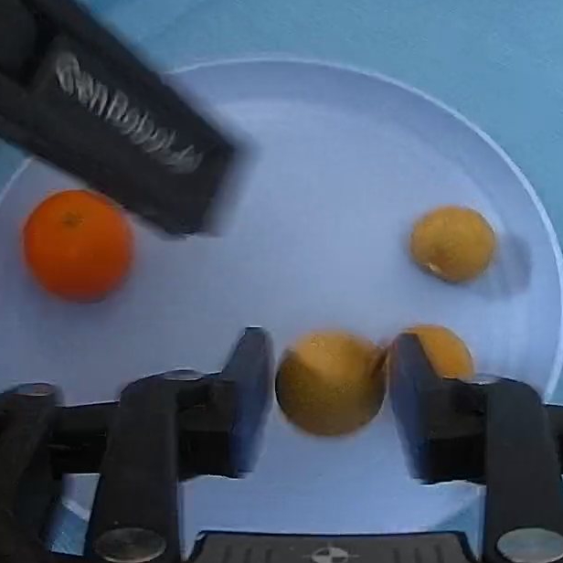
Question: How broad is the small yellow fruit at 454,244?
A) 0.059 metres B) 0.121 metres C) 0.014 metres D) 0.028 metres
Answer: D

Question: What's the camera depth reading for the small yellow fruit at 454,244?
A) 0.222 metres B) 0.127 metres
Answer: A

